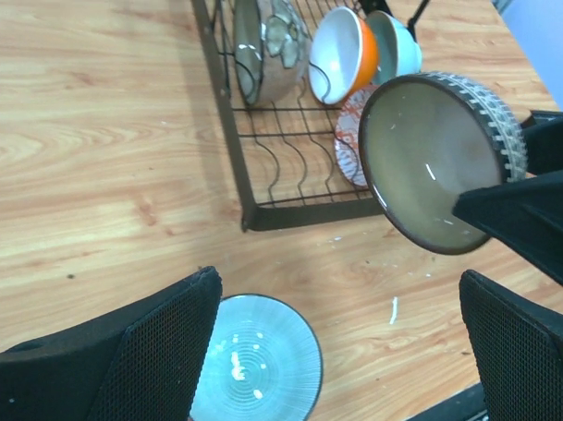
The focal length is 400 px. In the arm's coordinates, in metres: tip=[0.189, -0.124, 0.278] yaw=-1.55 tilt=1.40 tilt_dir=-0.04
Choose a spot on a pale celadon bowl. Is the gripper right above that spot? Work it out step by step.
Pale celadon bowl: pixel (256, 369)
Going straight down, the gripper lands at: (244, 369)
Offset right in the picture ≈ 0.010 m
Offset up in the picture ≈ 0.001 m
Picture right, in the arm's axes = (cos(yaw), sin(yaw)) = (cos(-1.55), sin(-1.55)) = (0.021, -1.000)
Picture up, in the arm's axes = (-sin(yaw), cos(yaw)) = (1.000, 0.021)
Move = offset right × picture right + offset up × picture up = 0.010 × (0.021, -1.000) + 0.001 × (1.000, 0.021) = (0.001, -0.010) m
New position = tip + move = (0.189, -0.124) + (0.001, -0.010) = (0.190, -0.134) m
Distance to move = √(0.001² + (-0.010)²) = 0.010 m
Lined up (within 0.02 m)? 0.010 < 0.02, so yes
